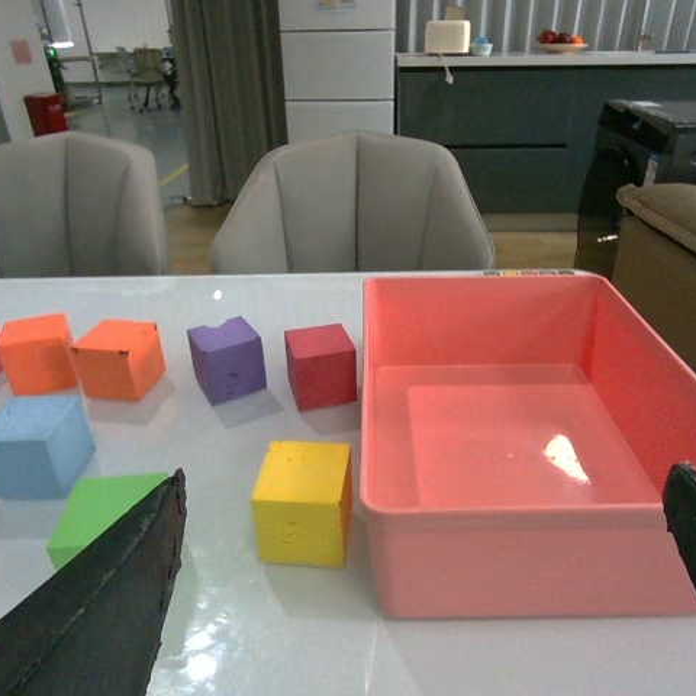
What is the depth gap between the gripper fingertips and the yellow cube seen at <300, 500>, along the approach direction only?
~20.4 centimetres.
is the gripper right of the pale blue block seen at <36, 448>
Yes.
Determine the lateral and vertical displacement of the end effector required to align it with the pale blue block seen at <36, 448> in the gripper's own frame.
25.3 centimetres left, 21.4 centimetres down.
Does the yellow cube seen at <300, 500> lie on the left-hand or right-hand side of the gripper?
Left.
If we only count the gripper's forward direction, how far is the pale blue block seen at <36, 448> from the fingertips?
~26.9 centimetres.
